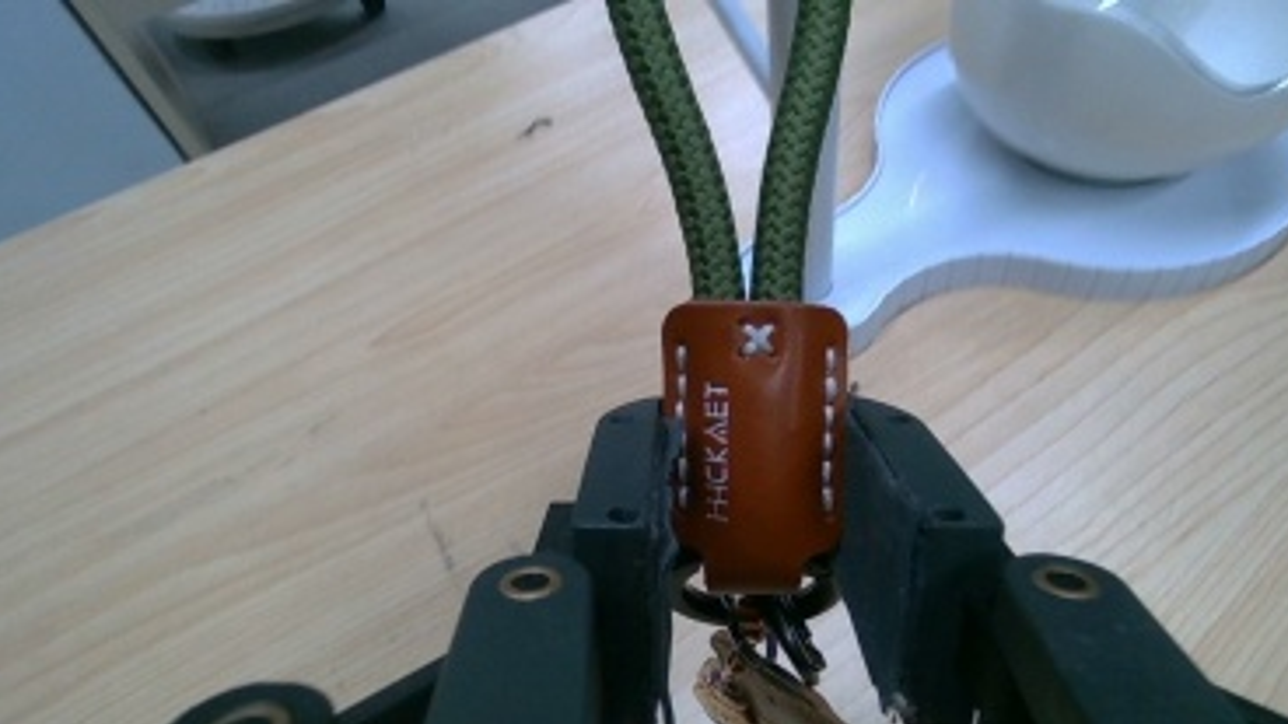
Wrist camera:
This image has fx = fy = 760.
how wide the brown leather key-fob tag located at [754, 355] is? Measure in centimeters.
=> 1.9
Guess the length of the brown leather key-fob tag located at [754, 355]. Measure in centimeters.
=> 3.5
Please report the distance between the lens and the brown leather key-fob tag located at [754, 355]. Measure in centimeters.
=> 8.7
